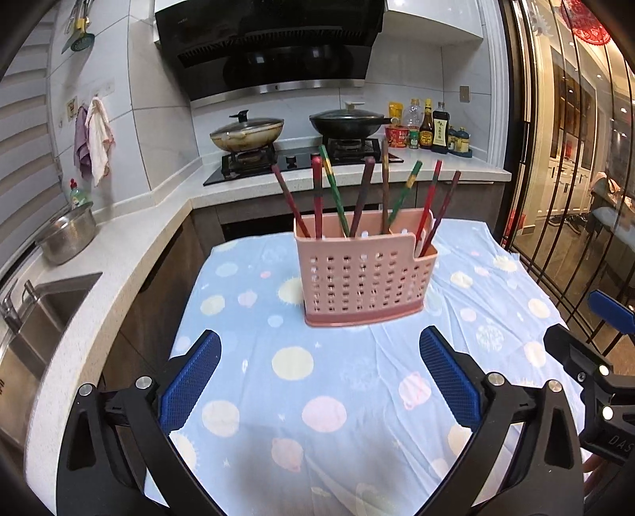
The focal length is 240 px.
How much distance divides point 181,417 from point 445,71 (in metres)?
1.678

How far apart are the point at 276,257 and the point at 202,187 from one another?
0.513 m

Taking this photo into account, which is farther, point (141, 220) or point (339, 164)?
point (339, 164)

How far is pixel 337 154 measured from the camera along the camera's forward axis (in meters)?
0.939

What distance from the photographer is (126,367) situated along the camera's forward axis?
315 millimetres

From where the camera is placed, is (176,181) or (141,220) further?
(176,181)

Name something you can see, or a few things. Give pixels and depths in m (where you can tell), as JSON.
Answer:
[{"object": "pink perforated utensil holder", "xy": [363, 280], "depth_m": 0.297}, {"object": "white counter", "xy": [131, 246], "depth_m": 0.473}, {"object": "hob", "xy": [302, 159], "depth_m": 0.933}, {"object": "sink", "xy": [44, 318]}, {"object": "steel pot", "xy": [70, 234]}, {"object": "blue spotted cloth", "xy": [294, 397], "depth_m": 0.254}]

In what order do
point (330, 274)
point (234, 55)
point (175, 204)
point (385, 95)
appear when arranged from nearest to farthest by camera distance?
point (330, 274) → point (175, 204) → point (234, 55) → point (385, 95)

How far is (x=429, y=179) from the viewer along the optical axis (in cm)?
78.7

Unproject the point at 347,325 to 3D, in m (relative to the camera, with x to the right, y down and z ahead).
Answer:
(0.042, 0.096, 0.339)

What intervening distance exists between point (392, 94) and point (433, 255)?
1231mm

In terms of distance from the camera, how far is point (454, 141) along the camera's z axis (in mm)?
1006

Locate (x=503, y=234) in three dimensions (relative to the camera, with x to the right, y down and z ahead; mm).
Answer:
(951, -120, 982)

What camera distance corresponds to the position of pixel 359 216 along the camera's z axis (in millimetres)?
236

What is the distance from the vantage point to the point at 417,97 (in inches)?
43.40

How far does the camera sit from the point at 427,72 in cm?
101.0

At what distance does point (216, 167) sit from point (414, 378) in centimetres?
115.5

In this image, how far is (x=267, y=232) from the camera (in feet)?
2.758
